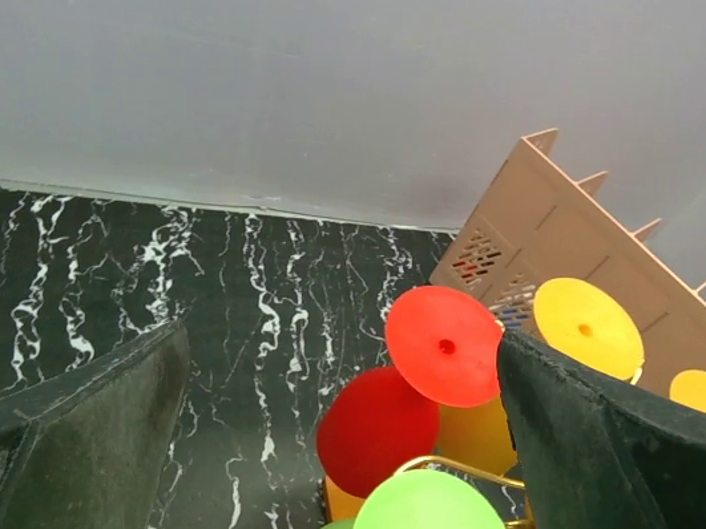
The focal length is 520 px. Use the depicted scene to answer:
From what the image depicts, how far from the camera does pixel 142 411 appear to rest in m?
0.115

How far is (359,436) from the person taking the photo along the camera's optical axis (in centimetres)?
35.4

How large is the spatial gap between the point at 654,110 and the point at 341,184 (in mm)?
485

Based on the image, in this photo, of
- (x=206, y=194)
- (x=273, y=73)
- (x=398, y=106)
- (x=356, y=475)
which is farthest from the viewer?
(x=206, y=194)

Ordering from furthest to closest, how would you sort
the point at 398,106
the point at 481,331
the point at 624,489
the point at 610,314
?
the point at 398,106, the point at 610,314, the point at 481,331, the point at 624,489

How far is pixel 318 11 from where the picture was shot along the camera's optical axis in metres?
0.602

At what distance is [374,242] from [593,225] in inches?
13.32

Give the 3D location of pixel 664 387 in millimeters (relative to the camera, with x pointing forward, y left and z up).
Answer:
(551, -331, -131)

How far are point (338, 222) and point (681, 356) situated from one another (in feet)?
1.597

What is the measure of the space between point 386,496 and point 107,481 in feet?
0.497

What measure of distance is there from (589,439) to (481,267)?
627 millimetres

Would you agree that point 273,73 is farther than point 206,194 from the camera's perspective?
No

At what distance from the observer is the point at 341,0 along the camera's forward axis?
1.957 ft

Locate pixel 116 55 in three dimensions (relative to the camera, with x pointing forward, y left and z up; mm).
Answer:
(600, 274, 243)

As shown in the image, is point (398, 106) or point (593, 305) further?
point (398, 106)

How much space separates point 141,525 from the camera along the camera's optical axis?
11.6 centimetres

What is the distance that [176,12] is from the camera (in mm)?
576

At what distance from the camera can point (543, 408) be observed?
0.113m

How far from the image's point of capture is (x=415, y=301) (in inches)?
11.77

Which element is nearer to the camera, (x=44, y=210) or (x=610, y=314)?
(x=610, y=314)

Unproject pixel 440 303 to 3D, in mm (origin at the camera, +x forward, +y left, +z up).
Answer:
(302, -51, -23)

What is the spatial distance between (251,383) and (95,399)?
0.529 m

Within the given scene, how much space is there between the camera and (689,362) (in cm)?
52.2
